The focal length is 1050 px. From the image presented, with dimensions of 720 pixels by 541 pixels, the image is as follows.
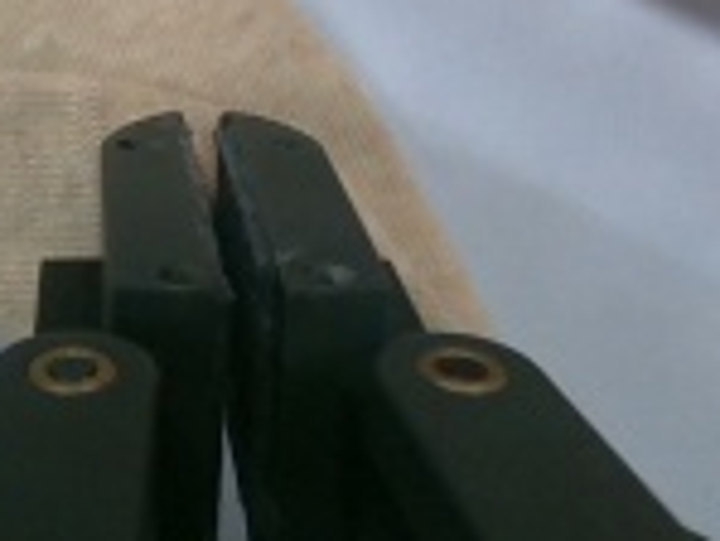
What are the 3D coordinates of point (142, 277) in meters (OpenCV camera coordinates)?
(-0.015, 0.001, 0.073)

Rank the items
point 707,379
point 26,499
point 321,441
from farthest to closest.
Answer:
point 707,379
point 321,441
point 26,499

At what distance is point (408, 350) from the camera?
0.244 ft

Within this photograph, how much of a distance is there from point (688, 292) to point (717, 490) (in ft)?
0.064

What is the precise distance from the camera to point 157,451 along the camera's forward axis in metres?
0.067

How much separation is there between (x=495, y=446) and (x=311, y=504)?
0.018 m

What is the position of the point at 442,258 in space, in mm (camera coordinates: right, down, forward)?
(8, -2, 118)

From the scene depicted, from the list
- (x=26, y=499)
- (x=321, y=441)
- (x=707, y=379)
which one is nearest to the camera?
(x=26, y=499)

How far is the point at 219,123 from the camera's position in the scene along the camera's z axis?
0.097m

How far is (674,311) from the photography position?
0.119 metres

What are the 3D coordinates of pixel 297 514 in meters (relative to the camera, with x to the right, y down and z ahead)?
(-0.005, 0.018, 0.080)

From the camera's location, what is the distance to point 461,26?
0.125 m

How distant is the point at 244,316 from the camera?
8.3 centimetres

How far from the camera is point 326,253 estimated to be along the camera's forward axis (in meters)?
0.079

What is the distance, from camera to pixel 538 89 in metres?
0.124

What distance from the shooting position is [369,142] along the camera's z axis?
114mm

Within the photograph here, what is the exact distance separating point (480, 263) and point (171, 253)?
5.0cm

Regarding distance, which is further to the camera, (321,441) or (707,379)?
(707,379)

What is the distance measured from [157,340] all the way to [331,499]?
18 millimetres

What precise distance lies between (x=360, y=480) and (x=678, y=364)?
51 millimetres

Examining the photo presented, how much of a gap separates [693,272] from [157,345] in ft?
0.220

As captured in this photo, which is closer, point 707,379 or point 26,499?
point 26,499
